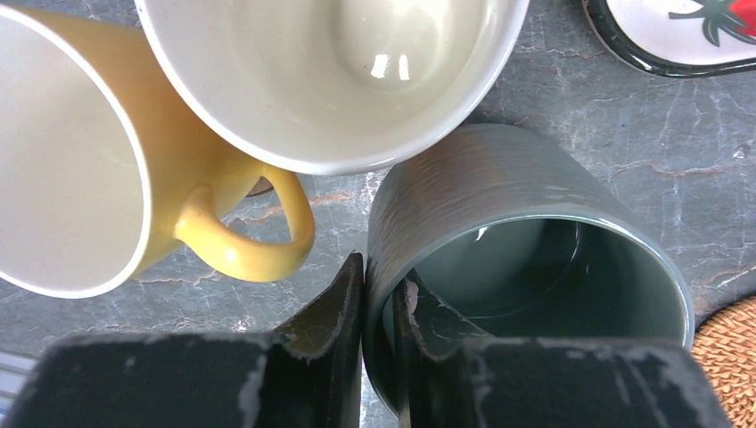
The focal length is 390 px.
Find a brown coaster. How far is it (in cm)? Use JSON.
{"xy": [726, 336], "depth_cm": 19.1}
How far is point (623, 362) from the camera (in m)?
0.032
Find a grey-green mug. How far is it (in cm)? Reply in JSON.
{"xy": [515, 235], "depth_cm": 18.5}
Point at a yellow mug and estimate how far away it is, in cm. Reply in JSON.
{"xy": [124, 178], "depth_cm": 15.5}
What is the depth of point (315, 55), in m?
0.152
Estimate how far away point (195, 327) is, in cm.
25.6
